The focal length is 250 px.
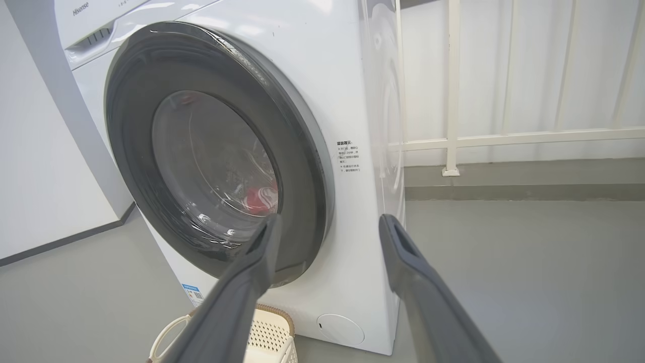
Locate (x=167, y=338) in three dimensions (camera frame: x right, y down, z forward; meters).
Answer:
(-0.334, 0.338, 0.505)

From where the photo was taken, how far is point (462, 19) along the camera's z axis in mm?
787

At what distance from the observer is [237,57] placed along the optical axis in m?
0.286

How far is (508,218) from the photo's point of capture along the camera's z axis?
0.809 m

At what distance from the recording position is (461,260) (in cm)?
69.0

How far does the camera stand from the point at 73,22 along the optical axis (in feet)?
1.335

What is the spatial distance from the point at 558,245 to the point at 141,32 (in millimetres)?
1061

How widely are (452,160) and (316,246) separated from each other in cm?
79.0

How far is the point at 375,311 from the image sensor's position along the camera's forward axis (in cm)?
43.2

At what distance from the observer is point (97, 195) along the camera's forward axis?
1.268m

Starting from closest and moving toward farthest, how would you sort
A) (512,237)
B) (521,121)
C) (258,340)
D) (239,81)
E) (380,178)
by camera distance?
(239,81) < (380,178) < (258,340) < (512,237) < (521,121)

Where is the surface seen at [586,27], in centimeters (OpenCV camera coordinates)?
(79.6, -46.2, 68.2)

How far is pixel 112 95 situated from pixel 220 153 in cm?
19.8

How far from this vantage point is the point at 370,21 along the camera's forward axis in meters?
0.303

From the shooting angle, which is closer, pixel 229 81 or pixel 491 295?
pixel 229 81

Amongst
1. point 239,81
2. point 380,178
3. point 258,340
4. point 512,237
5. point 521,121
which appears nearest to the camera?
point 239,81

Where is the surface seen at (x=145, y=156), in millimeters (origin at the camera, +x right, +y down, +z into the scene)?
(-352, -46, 476)

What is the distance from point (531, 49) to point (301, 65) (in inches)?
34.60

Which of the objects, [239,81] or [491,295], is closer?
[239,81]

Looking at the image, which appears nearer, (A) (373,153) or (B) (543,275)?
(A) (373,153)

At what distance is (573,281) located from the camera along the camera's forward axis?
565mm

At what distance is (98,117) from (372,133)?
53.2 centimetres

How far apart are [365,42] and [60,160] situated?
1639mm
